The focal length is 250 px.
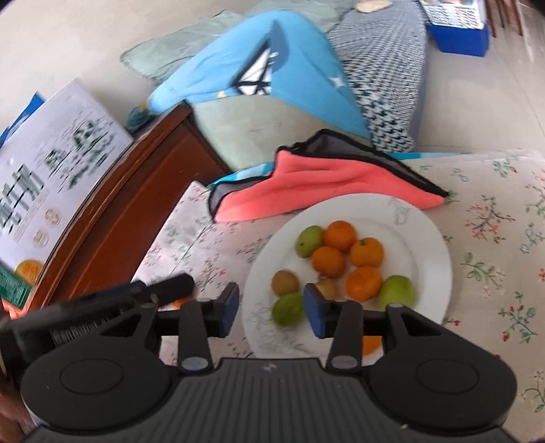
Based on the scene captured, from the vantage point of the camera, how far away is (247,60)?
0.292 m

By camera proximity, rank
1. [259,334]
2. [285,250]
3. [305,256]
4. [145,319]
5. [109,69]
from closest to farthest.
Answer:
[145,319] → [259,334] → [305,256] → [285,250] → [109,69]

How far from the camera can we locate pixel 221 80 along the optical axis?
0.342m

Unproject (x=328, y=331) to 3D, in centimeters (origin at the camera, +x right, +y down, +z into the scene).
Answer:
(2.4, 4.0, 9.2)

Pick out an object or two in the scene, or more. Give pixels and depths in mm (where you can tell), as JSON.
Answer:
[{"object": "white plate", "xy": [433, 245], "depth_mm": 183}, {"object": "printed box", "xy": [51, 163]}]

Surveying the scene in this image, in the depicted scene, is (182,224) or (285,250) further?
(182,224)

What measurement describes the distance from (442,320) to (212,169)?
0.481 metres

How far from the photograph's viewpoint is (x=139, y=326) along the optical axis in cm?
7.0

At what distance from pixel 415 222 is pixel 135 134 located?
584 millimetres

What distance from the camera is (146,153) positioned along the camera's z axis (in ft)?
1.272

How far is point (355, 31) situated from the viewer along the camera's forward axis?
2.259ft

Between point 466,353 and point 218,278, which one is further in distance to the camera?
point 218,278

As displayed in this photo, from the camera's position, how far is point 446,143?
2.140ft

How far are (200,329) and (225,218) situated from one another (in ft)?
1.048

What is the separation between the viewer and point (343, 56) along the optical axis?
1.632 feet

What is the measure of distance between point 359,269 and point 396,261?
0.043m

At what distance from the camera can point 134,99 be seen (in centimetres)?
65.5

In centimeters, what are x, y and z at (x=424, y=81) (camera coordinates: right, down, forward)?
(61.0, -57.6, 72.4)
